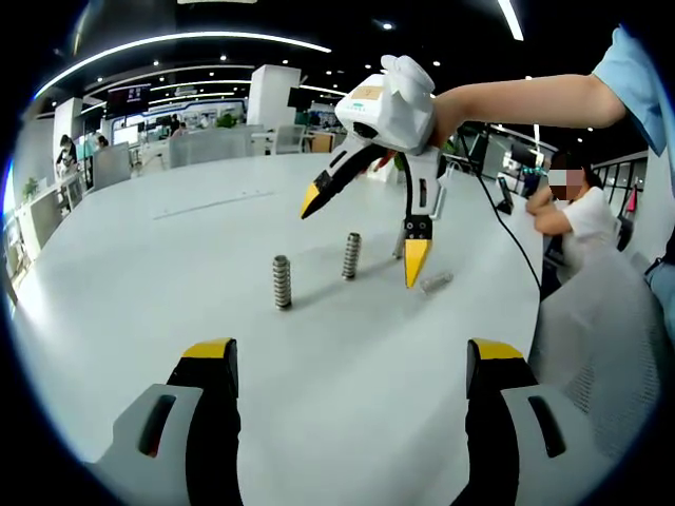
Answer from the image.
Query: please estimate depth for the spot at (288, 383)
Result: 142 millimetres
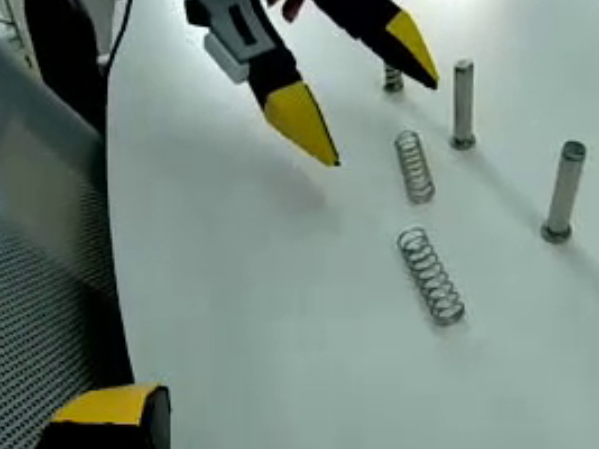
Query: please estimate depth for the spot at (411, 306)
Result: 220 millimetres
